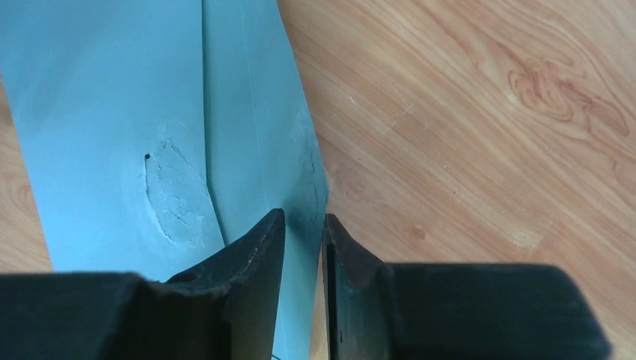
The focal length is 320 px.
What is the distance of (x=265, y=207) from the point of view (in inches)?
6.47

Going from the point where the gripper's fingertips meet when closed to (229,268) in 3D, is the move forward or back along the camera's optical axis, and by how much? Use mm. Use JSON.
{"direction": "back", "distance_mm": 68}

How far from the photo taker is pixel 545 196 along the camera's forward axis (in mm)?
185

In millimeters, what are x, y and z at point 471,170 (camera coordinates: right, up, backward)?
(87, 4, -177)

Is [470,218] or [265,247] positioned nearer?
[265,247]

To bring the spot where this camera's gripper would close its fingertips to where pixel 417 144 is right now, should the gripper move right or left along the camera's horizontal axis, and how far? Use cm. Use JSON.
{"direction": "right", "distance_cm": 6.1}

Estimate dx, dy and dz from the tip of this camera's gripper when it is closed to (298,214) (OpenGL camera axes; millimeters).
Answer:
(-2, 0, -12)

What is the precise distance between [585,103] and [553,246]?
8.4cm

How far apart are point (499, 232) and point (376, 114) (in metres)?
0.10

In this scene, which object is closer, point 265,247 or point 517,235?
point 265,247

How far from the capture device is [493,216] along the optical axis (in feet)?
0.60

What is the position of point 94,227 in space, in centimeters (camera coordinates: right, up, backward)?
(-10.9, -2.4, -15.8)

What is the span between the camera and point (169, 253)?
163 mm

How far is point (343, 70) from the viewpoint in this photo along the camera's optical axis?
0.529 ft

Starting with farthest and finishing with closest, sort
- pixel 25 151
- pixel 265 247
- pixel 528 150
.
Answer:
1. pixel 528 150
2. pixel 25 151
3. pixel 265 247

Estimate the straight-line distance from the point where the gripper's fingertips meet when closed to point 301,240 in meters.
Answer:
0.02

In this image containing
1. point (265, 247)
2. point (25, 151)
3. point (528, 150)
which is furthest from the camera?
point (528, 150)

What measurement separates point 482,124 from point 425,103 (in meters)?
0.04

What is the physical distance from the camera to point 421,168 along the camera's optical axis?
17.4cm

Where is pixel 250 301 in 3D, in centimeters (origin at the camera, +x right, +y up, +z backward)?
(-1.7, -3.3, -8.5)

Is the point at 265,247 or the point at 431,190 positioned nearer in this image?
the point at 265,247

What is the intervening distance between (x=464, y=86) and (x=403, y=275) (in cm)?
16.3

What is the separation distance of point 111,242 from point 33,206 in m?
0.04

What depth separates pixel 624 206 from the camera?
0.627 feet

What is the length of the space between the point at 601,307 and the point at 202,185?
25.3 cm

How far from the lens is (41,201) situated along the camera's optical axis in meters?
0.15

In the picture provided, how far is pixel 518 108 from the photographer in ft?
0.57
